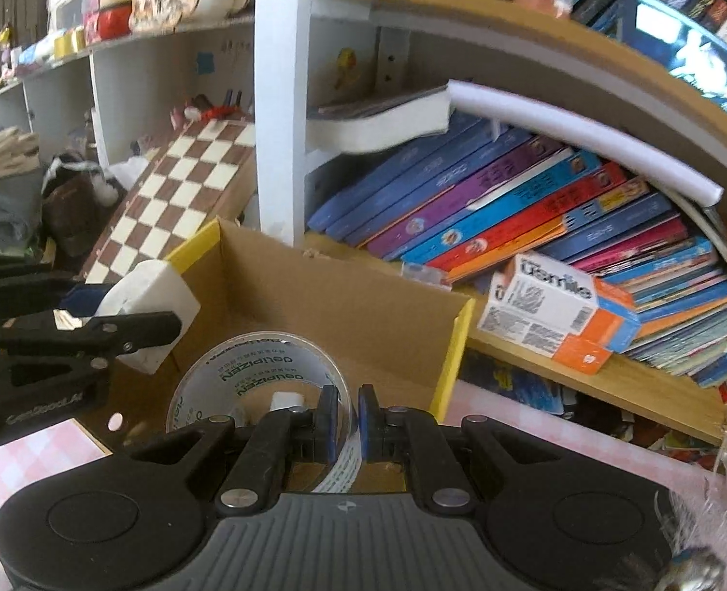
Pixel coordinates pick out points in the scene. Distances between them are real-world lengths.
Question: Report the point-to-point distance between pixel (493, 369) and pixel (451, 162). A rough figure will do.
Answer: About 26 centimetres apart.

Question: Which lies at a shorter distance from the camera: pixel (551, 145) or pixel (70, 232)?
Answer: Pixel (551, 145) is closer.

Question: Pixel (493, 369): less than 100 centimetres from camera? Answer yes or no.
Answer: Yes

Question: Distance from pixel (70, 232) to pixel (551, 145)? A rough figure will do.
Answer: I get 53 centimetres.

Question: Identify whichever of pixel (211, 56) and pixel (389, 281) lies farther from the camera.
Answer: Pixel (211, 56) is the farther one.

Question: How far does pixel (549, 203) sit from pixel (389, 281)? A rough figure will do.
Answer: About 18 centimetres apart.

